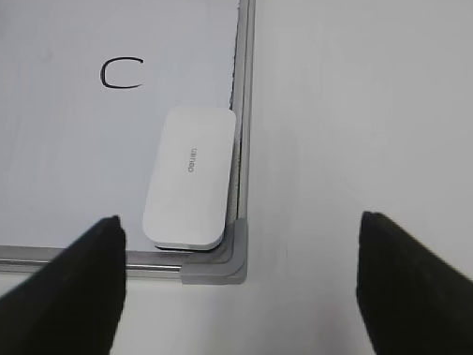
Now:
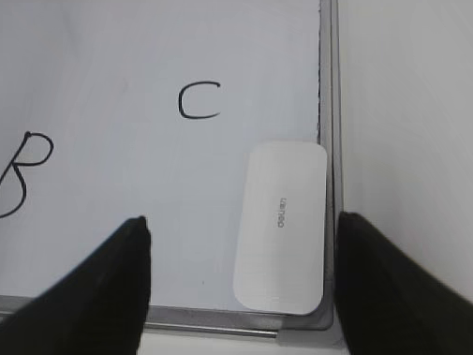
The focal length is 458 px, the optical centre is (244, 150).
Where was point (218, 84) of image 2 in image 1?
[141, 60]
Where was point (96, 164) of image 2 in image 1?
[12, 123]
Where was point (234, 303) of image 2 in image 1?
[142, 241]
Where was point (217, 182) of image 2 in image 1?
[134, 142]
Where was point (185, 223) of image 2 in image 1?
[100, 176]
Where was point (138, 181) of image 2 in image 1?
[54, 139]
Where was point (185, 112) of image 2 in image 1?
[108, 83]
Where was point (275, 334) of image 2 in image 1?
[179, 268]
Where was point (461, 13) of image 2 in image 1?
[356, 20]
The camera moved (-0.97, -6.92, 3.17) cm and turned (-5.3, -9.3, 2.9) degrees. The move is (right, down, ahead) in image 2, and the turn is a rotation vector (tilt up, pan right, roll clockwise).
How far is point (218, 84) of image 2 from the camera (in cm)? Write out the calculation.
In image 1: (141, 60)
Lens distortion: small
Corrected for the turn = (141, 60) rotated by (5.3, 9.3, -2.9) degrees = (210, 21)
Parallax in y = 21 − 84 = -63 px
Pixels from centre = 21 − 150 = -129 px
Depth = (focal length × move down − pixels from centre × move ahead) ÷ parallax = (458 × (-6.92) − (-129) × 3.17) ÷ (-63) = (-3169.36 − (-408.93)) ÷ (-63) = -2760.43 ÷ (-63) = 43.8 cm
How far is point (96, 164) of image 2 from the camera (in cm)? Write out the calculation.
In image 1: (12, 123)
Lens distortion: small
Corrected for the turn = (12, 123) rotated by (5.3, 9.3, -2.9) degrees = (96, 93)
Parallax in y = 93 − 164 = -71 px
Pixels from centre = 93 − 150 = -57 px
Depth = (focal length × move down − pixels from centre × move ahead) ÷ parallax = (458 × (-6.92) − (-57) × 3.17) ÷ (-71) = (-3169.36 − (-180.69)) ÷ (-71) = -2988.67 ÷ (-71) = 42.1 cm
